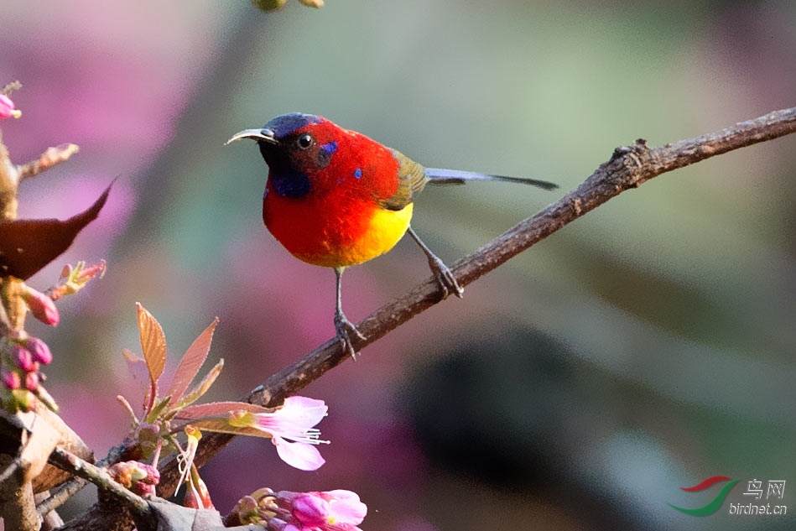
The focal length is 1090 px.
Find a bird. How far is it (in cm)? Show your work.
Position in the image: (345, 198)
Endpoints: (227, 140), (461, 288)
Size in the image = √((461 − 227)² + (288 − 140)²) = 277 px
Real size ≈ 7.8 cm
Distance from the camera = focal length × real size / size in the image = 1090 × 7.8 / 277 = 30.7 cm
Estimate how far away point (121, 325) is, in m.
0.33
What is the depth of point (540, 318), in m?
0.38
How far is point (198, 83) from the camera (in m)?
0.34
